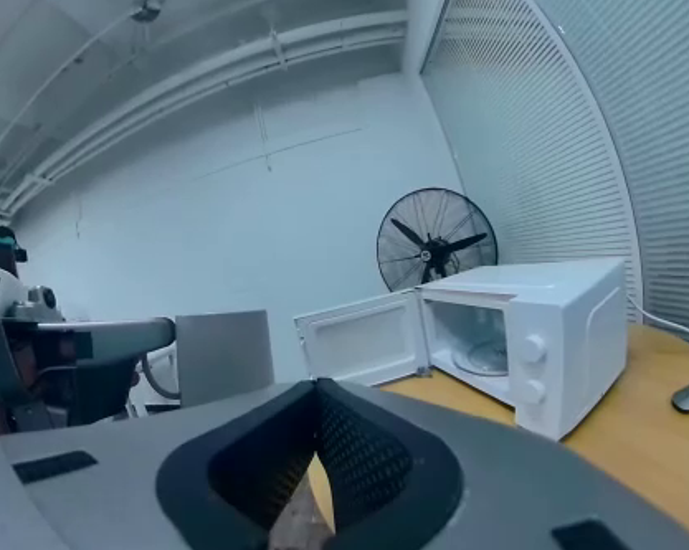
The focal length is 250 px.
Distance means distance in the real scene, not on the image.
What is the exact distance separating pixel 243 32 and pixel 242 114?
0.72m

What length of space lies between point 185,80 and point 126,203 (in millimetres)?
1393

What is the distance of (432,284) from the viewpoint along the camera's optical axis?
0.70 metres

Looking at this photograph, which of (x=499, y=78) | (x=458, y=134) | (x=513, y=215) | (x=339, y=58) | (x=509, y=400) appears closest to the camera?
(x=509, y=400)

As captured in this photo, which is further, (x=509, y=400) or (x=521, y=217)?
(x=521, y=217)

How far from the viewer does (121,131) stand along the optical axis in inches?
58.53

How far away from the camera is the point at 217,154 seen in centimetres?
188.3

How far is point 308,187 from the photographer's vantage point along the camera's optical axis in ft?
6.17

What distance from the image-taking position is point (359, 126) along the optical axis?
1.85m

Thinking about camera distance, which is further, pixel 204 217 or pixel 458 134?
pixel 204 217

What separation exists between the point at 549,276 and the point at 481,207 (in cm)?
119.1

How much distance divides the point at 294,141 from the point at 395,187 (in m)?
0.91

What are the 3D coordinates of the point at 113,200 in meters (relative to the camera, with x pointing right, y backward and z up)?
(-2.403, -1.911, 0.757)

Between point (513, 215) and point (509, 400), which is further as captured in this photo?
point (513, 215)

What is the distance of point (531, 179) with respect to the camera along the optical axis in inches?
38.25

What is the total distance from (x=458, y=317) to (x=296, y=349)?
1.45m

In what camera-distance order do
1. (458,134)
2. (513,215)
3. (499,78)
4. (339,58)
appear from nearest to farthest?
(499,78), (513,215), (458,134), (339,58)

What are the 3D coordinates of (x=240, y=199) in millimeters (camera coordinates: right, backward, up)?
(-853, -1893, 627)

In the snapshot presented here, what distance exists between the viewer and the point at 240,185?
189.0 centimetres

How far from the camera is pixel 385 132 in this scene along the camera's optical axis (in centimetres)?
183.8

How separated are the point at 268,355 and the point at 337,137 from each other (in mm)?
2037

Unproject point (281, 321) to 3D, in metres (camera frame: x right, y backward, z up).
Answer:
(-0.490, -1.921, -0.370)

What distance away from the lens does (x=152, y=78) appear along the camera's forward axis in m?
1.42
